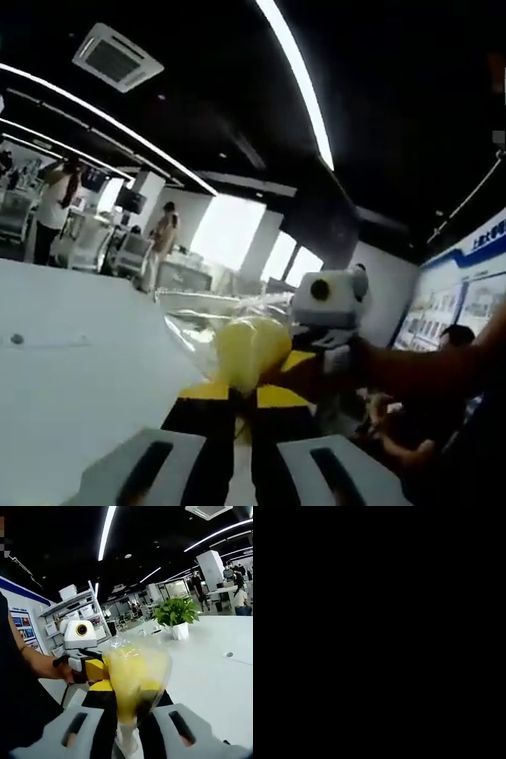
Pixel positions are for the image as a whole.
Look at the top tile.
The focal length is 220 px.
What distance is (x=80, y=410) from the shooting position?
0.754 feet

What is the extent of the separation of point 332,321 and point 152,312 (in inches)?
32.24

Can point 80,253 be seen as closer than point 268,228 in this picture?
Yes

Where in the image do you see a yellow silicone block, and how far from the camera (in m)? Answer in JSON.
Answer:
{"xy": [252, 353], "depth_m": 0.103}

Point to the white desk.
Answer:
(22, 401)

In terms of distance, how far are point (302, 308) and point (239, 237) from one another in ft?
12.82

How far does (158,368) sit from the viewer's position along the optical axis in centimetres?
50.1

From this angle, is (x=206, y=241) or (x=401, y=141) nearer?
(x=401, y=141)

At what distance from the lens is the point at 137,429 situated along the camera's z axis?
26.9cm

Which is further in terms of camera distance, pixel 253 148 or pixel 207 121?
pixel 253 148

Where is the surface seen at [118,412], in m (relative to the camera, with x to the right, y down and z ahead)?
(-0.255, 0.299, 0.284)

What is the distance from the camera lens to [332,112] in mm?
1648

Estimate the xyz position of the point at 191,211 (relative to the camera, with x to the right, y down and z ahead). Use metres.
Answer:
(-1.308, -0.918, 4.680)

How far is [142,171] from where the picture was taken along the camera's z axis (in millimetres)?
4561

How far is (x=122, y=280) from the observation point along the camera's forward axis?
3.401 feet

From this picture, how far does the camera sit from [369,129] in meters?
1.63

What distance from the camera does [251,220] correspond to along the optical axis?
4.15 m

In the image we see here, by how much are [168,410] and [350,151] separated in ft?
8.33

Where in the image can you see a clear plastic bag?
(196, 327)

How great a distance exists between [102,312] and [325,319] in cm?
72.8
